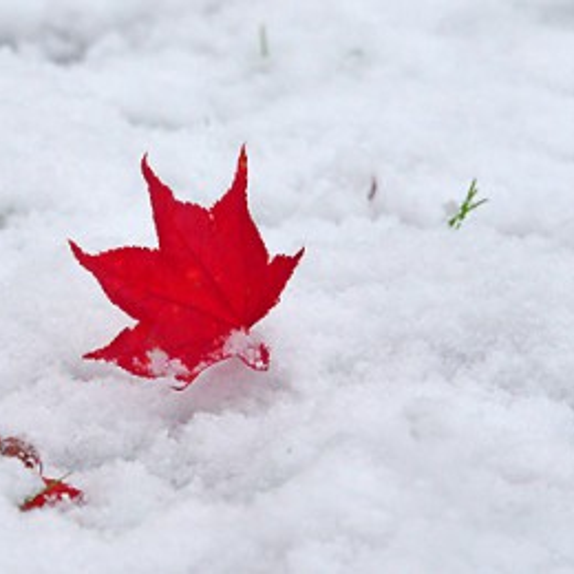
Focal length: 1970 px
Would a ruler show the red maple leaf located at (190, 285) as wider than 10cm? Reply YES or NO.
NO.
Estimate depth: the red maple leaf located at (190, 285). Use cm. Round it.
56
